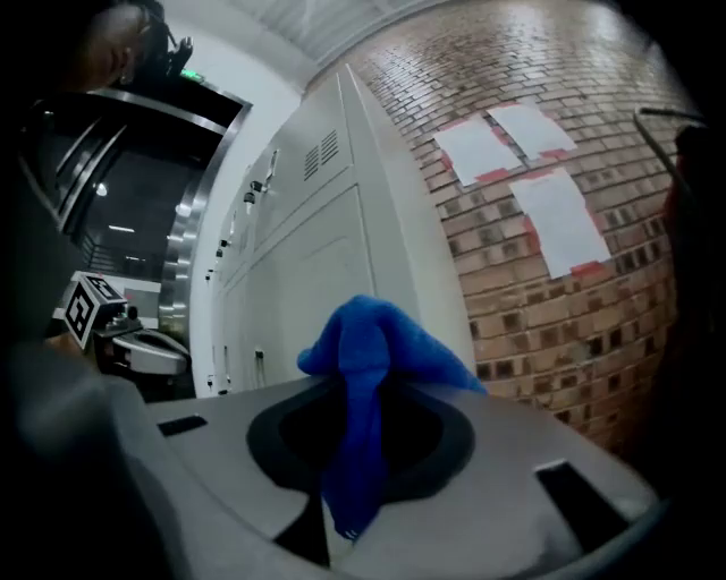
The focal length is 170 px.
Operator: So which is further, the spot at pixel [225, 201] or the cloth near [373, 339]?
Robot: the spot at pixel [225, 201]
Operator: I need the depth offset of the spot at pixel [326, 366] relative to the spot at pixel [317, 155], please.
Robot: -4.1 in
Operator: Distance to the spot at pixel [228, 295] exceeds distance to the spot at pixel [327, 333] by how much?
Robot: 12.2 in
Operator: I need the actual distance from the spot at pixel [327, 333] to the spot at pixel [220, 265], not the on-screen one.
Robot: 28.3 in
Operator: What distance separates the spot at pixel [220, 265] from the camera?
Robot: 22.0 in
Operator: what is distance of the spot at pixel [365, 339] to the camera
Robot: 3.5 in
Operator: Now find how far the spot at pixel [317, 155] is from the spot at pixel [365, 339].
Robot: 9.9 in
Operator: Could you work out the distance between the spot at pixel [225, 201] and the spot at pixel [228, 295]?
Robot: 30.8 in
